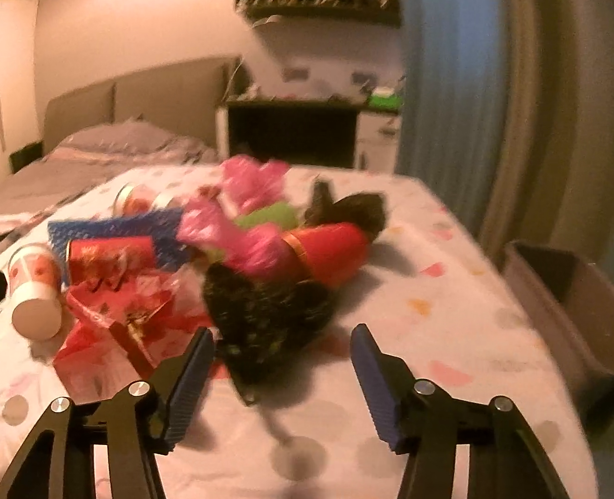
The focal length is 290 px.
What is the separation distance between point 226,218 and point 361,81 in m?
1.926

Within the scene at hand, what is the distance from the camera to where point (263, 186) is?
0.403 m

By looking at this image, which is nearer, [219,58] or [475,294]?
[475,294]

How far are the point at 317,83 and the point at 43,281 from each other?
1972 mm

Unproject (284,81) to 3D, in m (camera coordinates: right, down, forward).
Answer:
(-0.129, -1.153, 1.733)

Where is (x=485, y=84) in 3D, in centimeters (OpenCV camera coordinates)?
(43.1, -39.1, 50.1)

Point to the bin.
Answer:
(580, 311)

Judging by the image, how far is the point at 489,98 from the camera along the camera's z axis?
49.2 cm

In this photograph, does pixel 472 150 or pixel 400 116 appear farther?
pixel 400 116

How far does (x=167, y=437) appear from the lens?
0.184 ft

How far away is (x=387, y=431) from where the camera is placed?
68 mm

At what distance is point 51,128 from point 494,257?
2969 millimetres

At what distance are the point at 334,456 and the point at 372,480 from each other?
0.029m

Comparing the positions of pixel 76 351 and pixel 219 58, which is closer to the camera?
pixel 76 351

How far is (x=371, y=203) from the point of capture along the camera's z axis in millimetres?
307

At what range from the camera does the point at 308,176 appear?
0.626 meters

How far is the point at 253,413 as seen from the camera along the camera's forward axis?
16.3cm

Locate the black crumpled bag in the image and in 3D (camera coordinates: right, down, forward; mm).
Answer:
[268, 316], at (-24, 42, 176)

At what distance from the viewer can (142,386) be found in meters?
0.067
